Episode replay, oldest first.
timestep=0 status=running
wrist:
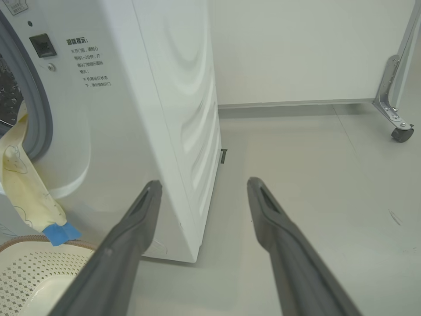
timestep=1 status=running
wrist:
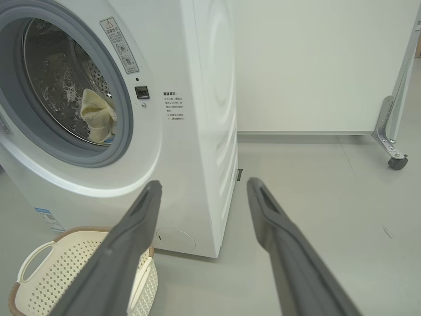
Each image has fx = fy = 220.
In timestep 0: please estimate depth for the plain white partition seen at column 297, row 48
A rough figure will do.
754 millimeters.
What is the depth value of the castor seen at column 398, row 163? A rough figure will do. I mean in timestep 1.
820 millimeters.
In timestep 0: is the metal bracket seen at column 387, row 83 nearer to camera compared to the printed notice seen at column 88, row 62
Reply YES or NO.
NO.
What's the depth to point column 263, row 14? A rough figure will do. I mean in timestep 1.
785 millimeters.
